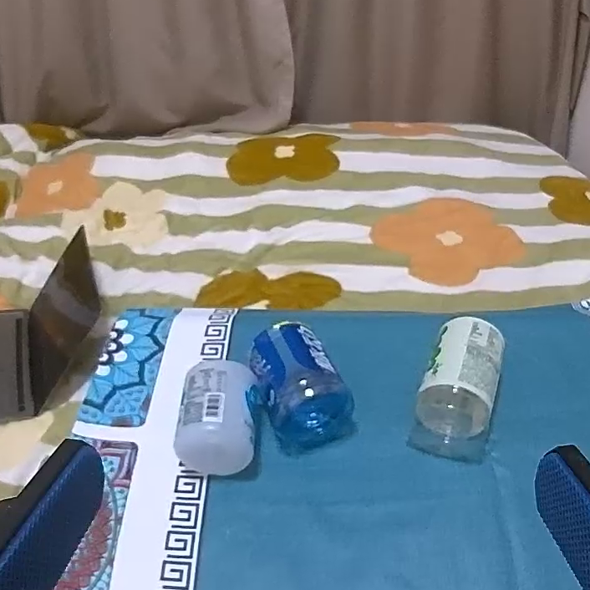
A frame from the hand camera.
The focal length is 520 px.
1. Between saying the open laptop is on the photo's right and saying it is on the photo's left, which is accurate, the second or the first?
the second
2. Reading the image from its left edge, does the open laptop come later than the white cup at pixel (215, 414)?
no
